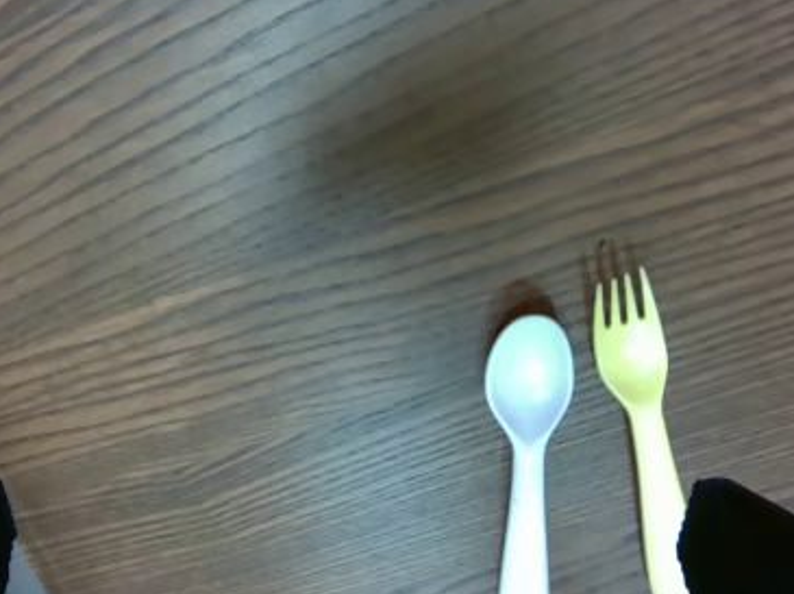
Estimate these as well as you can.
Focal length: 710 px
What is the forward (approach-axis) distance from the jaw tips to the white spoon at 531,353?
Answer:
Around 14.9 centimeters
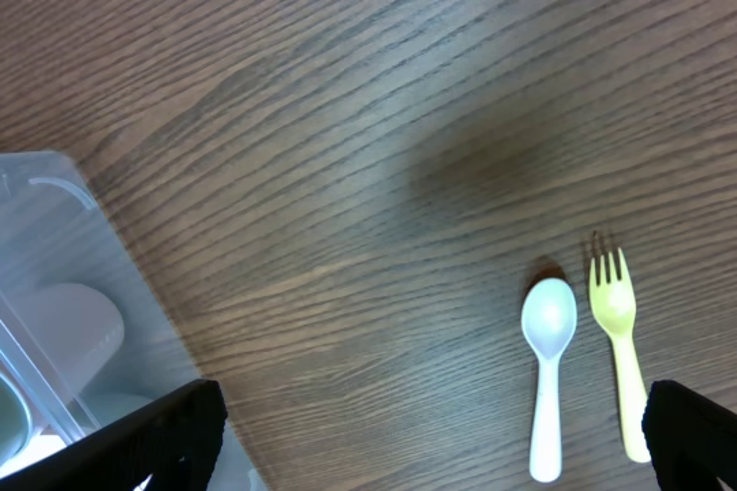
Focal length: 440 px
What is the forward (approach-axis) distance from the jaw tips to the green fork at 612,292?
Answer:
Around 15.1 centimeters
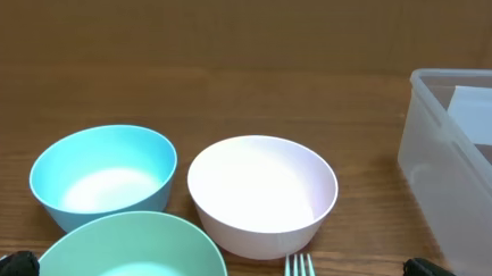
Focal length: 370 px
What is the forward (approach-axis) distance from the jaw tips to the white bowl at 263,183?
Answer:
Around 22.0 centimeters
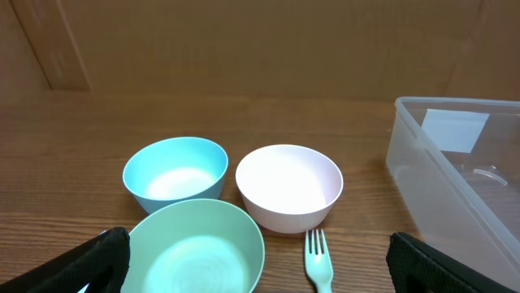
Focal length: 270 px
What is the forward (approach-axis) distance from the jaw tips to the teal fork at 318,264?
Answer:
Around 10.2 centimeters
